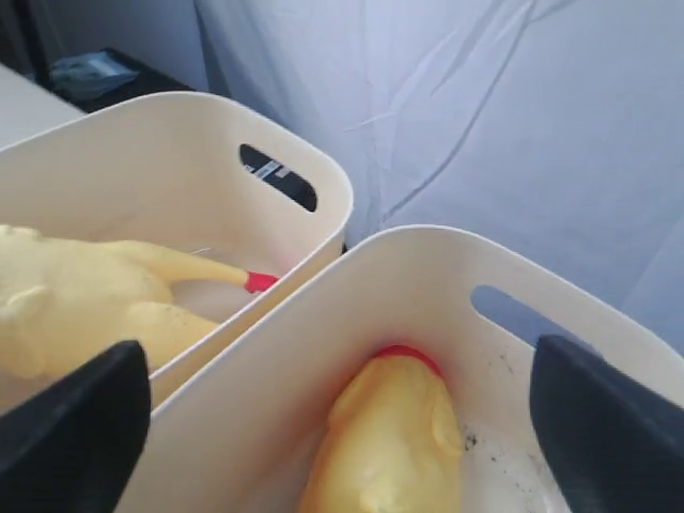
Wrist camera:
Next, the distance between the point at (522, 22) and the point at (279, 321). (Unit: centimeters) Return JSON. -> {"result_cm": 27.6}
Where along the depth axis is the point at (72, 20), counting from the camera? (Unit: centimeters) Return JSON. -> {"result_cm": 115.7}
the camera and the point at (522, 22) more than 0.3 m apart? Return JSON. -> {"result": true}
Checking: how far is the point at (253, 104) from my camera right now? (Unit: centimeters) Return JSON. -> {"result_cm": 73.8}
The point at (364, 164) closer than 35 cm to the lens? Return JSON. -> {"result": false}
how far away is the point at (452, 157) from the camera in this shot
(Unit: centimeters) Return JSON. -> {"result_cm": 46.9}
